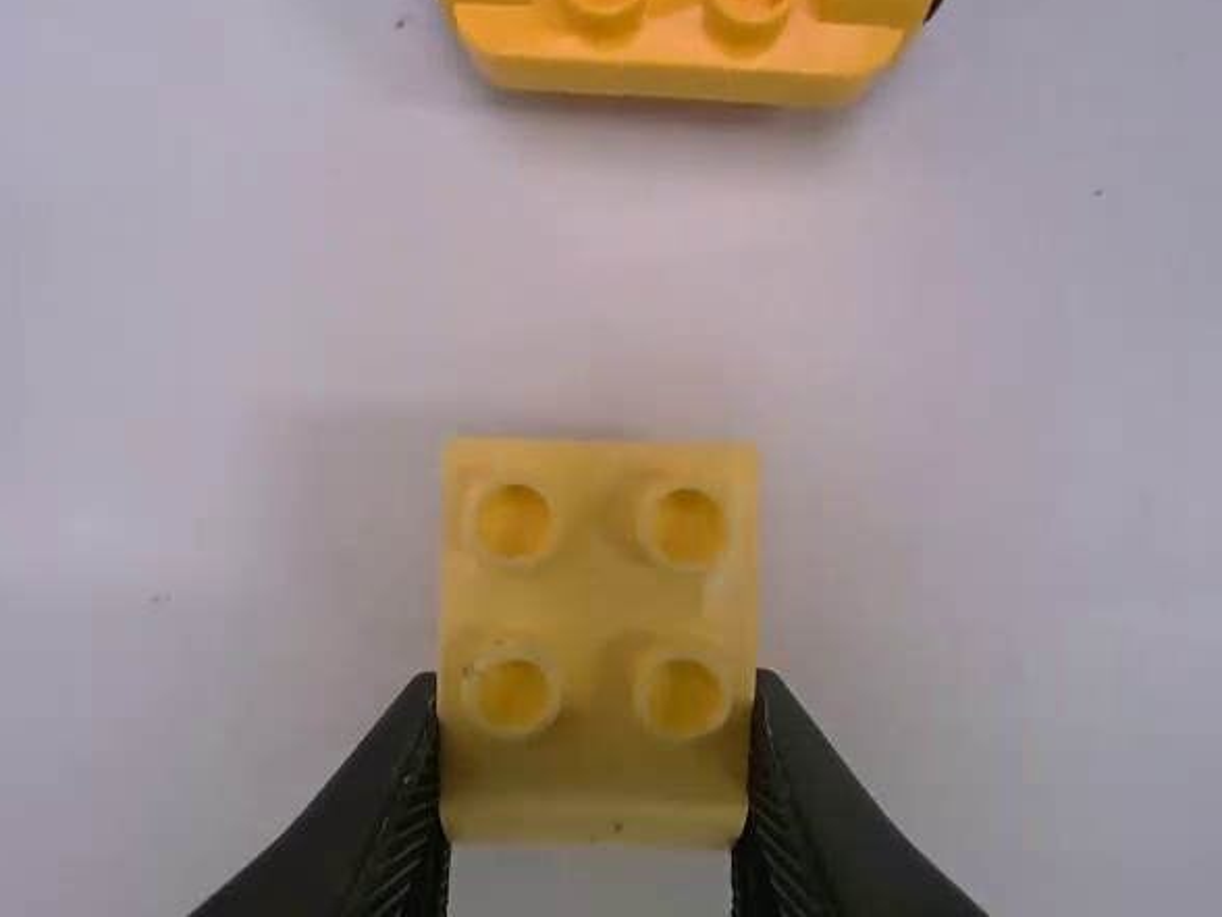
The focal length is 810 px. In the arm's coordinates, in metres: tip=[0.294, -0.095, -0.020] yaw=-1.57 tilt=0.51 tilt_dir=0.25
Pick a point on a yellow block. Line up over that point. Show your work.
Yellow block: at (599, 639)
Spot straight below the gripper: (579, 720)
Gap right in the picture ≈ 0.004 m
Gap up in the picture ≈ 0.013 m
Picture right, in the arm's axes = (cos(yaw), sin(yaw)) = (cos(-1.57), sin(-1.57)) = (0.001, -1.000)
Picture up, in the arm's axes = (-sin(yaw), cos(yaw)) = (1.000, 0.001)
Move = gap right × picture right + gap up × picture up = 0.004 × (0.001, -1.000) + 0.013 × (1.000, 0.001) = (0.013, -0.004) m
New position = tip + move = (0.294, -0.095) + (0.013, -0.004) = (0.307, -0.099) m
Length of the move = √(0.013² + (-0.004)²) = 0.014 m
Already lined up (within 0.02 m)? 0.014 < 0.02, so yes
